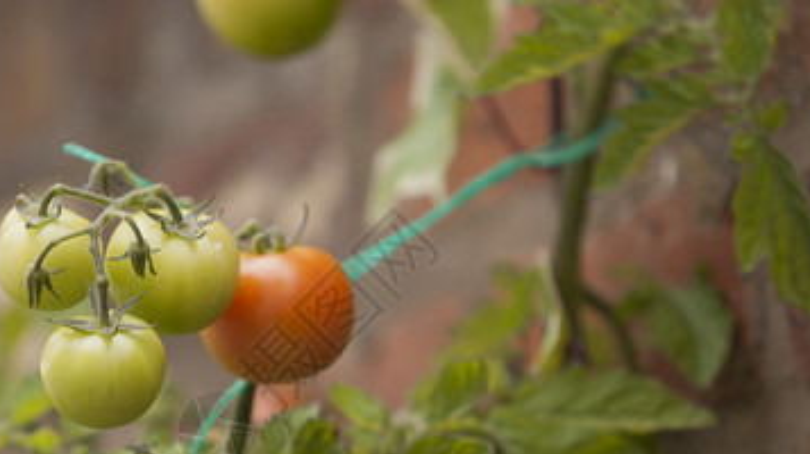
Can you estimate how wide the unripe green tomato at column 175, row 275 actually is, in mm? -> Probably around 40 mm.
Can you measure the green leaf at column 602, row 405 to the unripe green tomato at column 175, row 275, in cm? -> About 27 cm, straight-line.
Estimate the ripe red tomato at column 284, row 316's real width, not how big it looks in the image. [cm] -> Approximately 5 cm.
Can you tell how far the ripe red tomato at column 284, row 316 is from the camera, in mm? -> That's 607 mm.
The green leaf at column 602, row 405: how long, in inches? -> I'd guess 4 in.
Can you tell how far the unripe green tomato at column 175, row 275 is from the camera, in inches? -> I'd estimate 22 in.
